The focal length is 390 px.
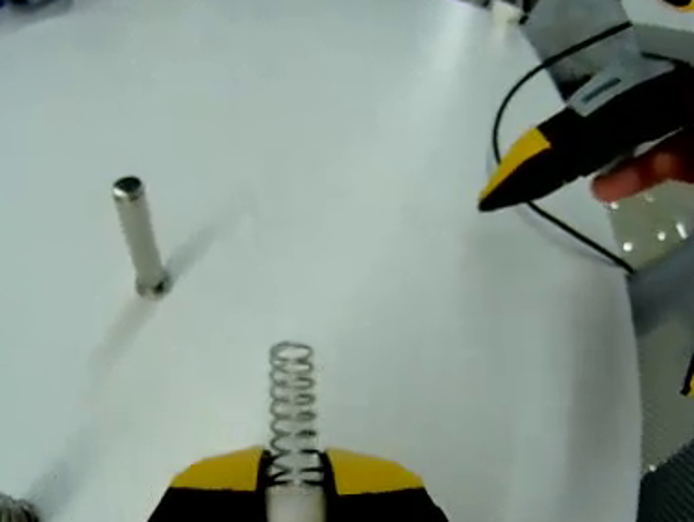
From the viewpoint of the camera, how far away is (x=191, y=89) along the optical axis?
30.1 cm

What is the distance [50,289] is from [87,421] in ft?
0.237

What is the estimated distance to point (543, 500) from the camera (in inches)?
5.05

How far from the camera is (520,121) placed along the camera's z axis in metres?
0.385

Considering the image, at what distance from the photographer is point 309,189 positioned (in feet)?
0.752

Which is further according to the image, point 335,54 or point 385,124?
point 335,54

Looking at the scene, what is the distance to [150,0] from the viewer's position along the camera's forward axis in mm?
599

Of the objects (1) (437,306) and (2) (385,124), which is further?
(2) (385,124)

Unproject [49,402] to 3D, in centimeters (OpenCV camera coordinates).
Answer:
(-11.5, 5.7, 11.4)

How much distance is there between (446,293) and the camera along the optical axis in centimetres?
19.4

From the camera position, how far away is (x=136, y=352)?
139 mm

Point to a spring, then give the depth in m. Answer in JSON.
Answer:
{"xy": [293, 397], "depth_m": 0.143}

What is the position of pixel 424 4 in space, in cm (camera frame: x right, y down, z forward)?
(23.6, -68.4, 88.5)

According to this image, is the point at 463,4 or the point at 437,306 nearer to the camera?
the point at 437,306

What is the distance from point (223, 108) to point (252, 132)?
46 millimetres

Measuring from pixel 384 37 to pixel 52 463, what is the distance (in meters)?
0.601

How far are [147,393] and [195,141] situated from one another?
0.588ft

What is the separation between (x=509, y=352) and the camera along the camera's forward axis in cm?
17.7
